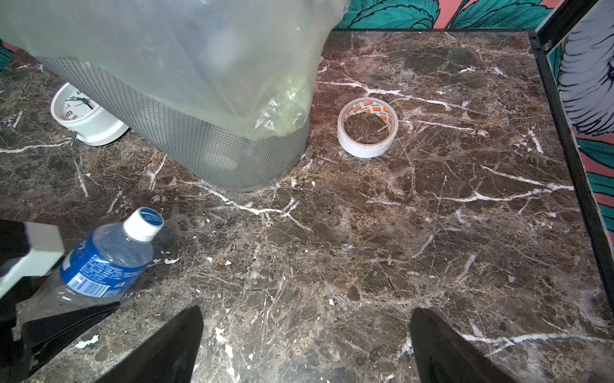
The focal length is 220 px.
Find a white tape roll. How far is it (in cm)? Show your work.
Pixel: (365, 104)
Edges: (366, 157), (368, 97)
Apparent size = √((368 - 366)² + (157 - 97)²) = 60 px
True size ≈ 9.6 cm
Depth = focal length · true size / apparent size = 220 · 9.6 / 60 = 35.2 cm
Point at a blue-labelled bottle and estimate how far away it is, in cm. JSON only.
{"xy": [103, 266], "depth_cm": 21.4}
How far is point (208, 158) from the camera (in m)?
0.232
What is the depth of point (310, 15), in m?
0.118
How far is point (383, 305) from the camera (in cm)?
26.8
